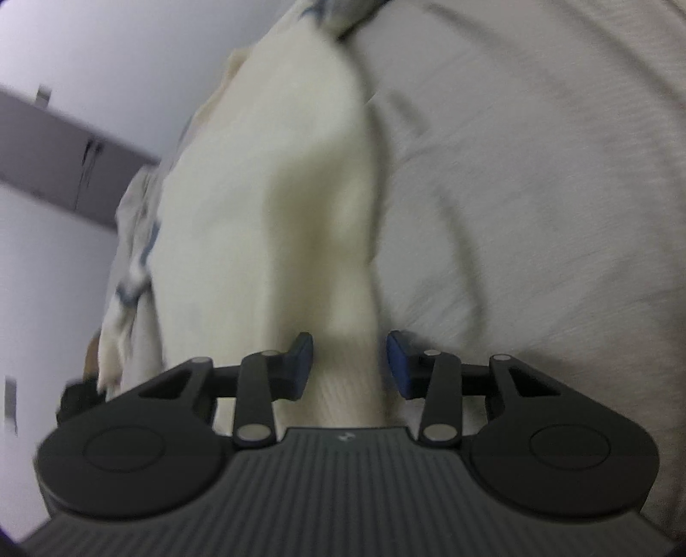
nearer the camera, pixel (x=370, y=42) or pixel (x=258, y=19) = pixel (x=370, y=42)
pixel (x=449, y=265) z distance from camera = 15.1 cm
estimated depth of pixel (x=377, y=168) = 20.0 cm
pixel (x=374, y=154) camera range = 20.3 cm
